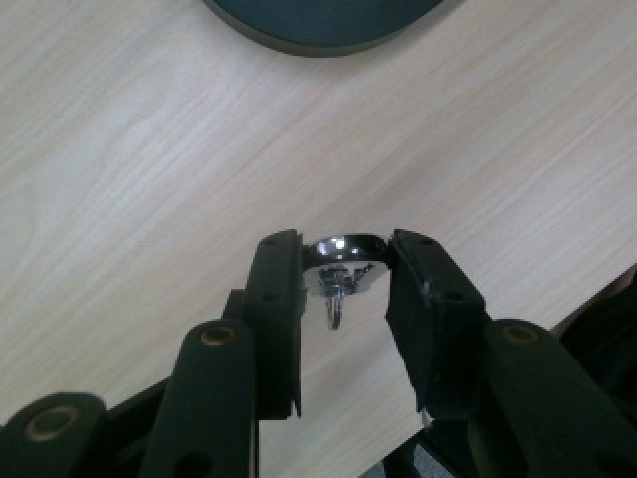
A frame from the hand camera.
- point [243, 251] vs point [229, 335] depth delta (mm): 161
- point [456, 158] distance from viewpoint (mm): 234
- measured depth of point [337, 104] (mm): 221
- point [470, 158] range from camera (mm): 235
